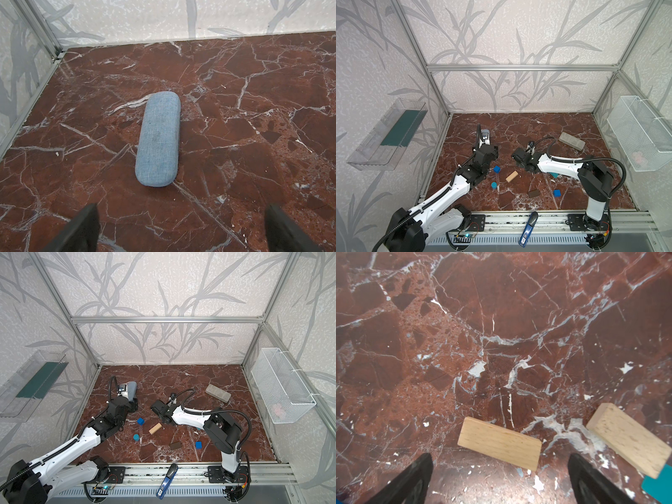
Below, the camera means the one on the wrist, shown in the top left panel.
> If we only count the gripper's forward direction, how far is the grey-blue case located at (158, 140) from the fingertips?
approximately 187 millimetres
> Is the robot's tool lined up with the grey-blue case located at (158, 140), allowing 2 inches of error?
nope
